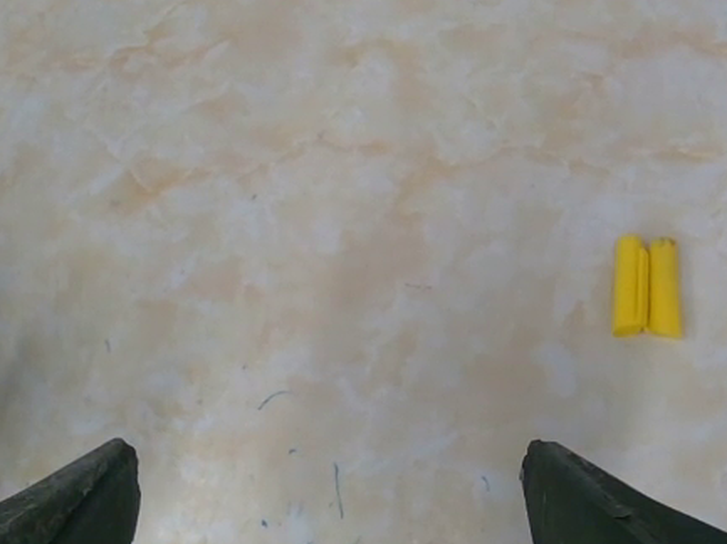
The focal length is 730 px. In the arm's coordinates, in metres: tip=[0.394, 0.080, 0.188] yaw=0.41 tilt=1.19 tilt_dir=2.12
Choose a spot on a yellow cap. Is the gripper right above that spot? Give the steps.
Yellow cap: at (665, 301)
Going straight down, the gripper lands at: (471, 521)
Error right in the picture ~ 0.085 m
Error up in the picture ~ 0.084 m
Picture right, in the arm's axes = (cos(yaw), sin(yaw)) = (cos(0.41), sin(0.41)) = (0.917, 0.399)
Picture up, in the arm's axes = (-sin(yaw), cos(yaw)) = (-0.399, 0.917)
Move = error right * picture right + error up * picture up = 0.085 * (0.917, 0.399) + 0.084 * (-0.399, 0.917) = (0.044, 0.111) m
Goal = tip + move = (0.394, 0.080) + (0.044, 0.111) = (0.438, 0.191) m
Length of the move = sqrt(0.044**2 + 0.111**2) = 0.119 m
Lined up (within 0.02 m)? 0.119 >= 0.02, so no
